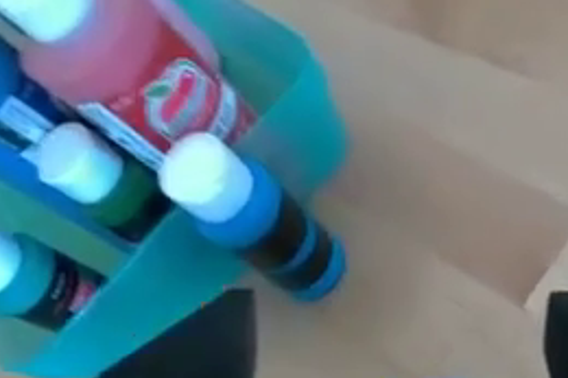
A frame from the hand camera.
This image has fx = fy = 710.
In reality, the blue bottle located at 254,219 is 32 mm wide.
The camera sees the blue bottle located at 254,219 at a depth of 264 mm.
